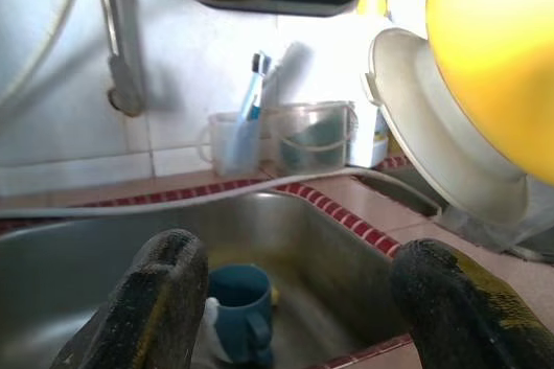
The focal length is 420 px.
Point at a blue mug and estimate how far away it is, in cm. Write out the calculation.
Location: (237, 313)
Endpoints: (236, 264), (238, 363)
Span in pixels = sqrt((238 - 236)**2 + (363 - 264)**2) = 99 px
Actual span ~ 10.9 cm
Distance = focal length * actual span / span in pixels = 420 * 10.9 / 99 = 46.2 cm
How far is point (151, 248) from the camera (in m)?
0.091
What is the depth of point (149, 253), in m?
0.088
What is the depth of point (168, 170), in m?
0.593
